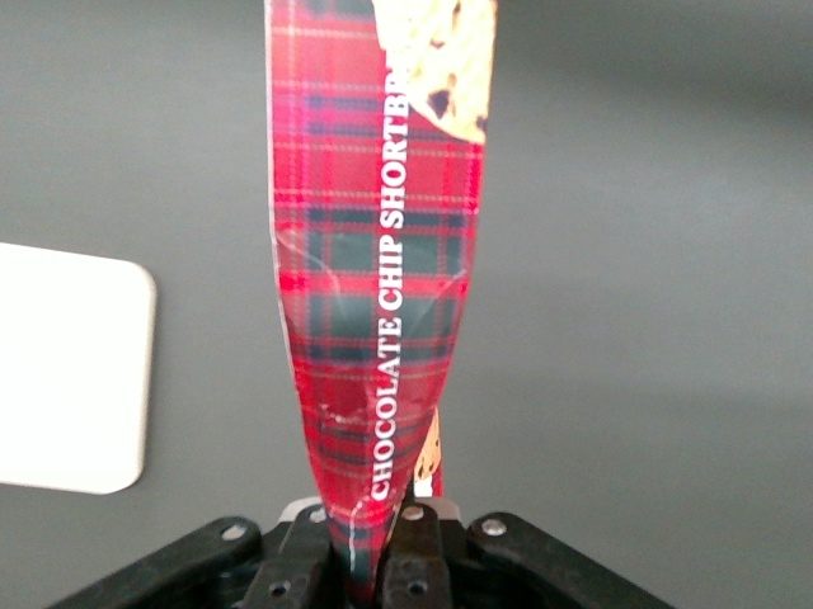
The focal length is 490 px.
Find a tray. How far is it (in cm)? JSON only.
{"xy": [76, 368], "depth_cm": 50.3}
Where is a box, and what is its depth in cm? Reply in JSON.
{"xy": [381, 293], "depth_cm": 9.6}
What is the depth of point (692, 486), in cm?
54.1
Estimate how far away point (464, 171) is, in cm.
9.2
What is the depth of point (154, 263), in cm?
49.2
